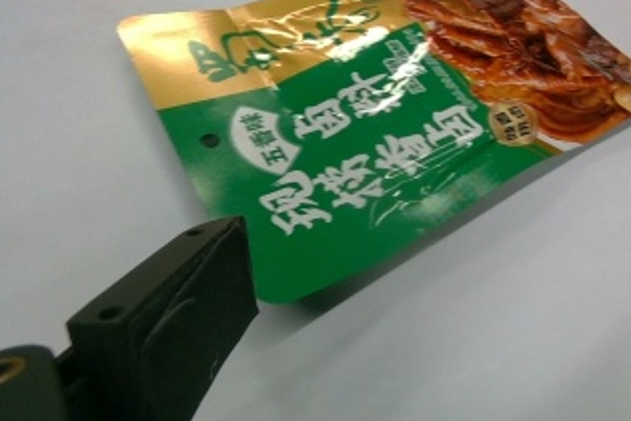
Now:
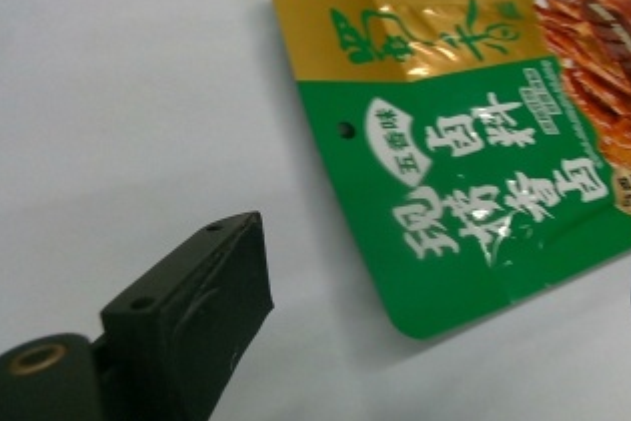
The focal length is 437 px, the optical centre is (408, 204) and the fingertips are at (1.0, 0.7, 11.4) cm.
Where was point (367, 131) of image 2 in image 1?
[232, 136]
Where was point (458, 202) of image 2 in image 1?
[330, 177]
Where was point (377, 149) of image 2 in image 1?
[243, 150]
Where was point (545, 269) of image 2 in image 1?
[428, 218]
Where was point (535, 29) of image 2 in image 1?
[397, 3]
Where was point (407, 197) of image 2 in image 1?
[275, 184]
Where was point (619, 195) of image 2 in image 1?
[498, 130]
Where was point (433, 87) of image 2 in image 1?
[297, 82]
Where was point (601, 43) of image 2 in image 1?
out of view
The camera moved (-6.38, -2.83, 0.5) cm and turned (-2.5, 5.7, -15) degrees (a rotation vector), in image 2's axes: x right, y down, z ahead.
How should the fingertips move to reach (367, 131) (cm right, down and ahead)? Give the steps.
In image 1: (232, 136)
Lens distortion: small
With the camera's turn undone = (232, 136) rotated by (2.5, -5.7, 15) degrees = (206, 61)
Shift in x = 206 − 367 = -161 px
Pixels from centre = 206 − 408 = -202 px
Depth = (focal length × move right − pixels from centre × move ahead) ÷ shift = (437 × (-6.38) − (-202) × 0.5) ÷ (-161) = (-2788.06 − (-101)) ÷ (-161) = -2687.06 ÷ (-161) = 16.7 cm
Right of the camera = (x − centre x) × depth ÷ focal length = (367 − 408) × 16.7 ÷ 437 = -1.6 cm
Down from the camera = (y − centre y) × depth ÷ focal length = (131 − 204) × 16.7 ÷ 437 = -2.8 cm
Offset = (right, down, depth) − fingertips = (-1.6, -2.8, 16.7) − (1.0, 0.7, 11.4) = (-2.6, -3.5, 5.3) cm
Between the fingers? no
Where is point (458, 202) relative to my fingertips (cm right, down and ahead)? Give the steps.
In image 1: (330, 177)
Lens distortion: small
With the camera's turn undone = (330, 177) rotated by (2.5, -5.7, 15) degrees = (297, 132)
Shift in x = 297 − 458 = -161 px
Pixels from centre = 297 − 408 = -111 px
Depth = (focal length × move right − pixels from centre × move ahead) ÷ shift = (437 × (-6.38) − (-111) × 0.5) ÷ (-161) = (-2788.06 − (-55.5)) ÷ (-161) = -2732.56 ÷ (-161) = 17.0 cm
Right of the camera = (x − centre x) × depth ÷ focal length = (458 − 408) × 17.0 ÷ 437 = 1.9 cm
Down from the camera = (y − centre y) × depth ÷ focal length = (202 − 204) × 17.0 ÷ 437 = -0.1 cm
Offset = (right, down, depth) − fingertips = (1.9, -0.1, 17.0) − (1.0, 0.7, 11.4) = (0.9, -0.8, 5.6) cm
Between the fingers? no
